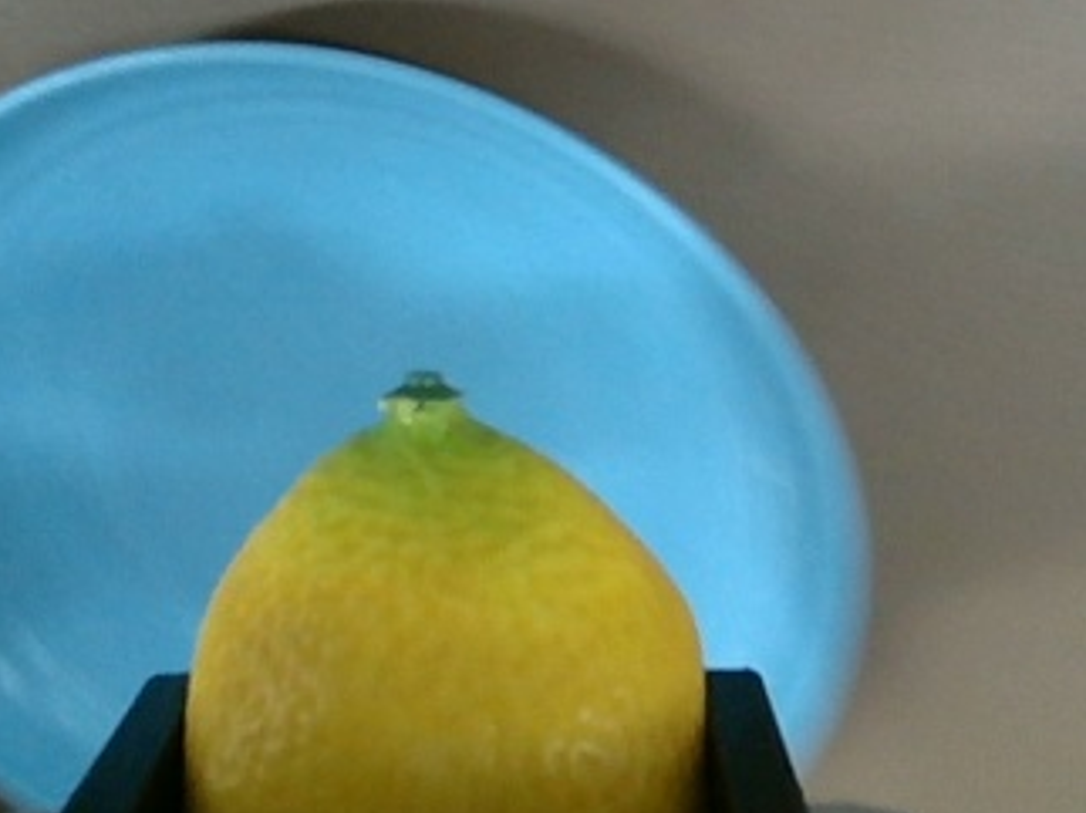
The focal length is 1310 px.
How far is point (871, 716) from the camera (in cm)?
27.6
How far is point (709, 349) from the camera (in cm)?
23.4
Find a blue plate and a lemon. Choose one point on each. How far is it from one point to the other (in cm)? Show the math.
Blue plate: at (163, 271), depth ≈ 25.2 cm
Lemon: at (446, 686), depth ≈ 12.4 cm
Offset in the image plane ≈ 7.4 cm
Depth offset = 25.2 − 12.4 = 12.8 cm
Total distance = √(offset in the image plane² + depth offset²) = √(7.4² + 12.8²) = 14.8 cm
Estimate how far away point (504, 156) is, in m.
0.23
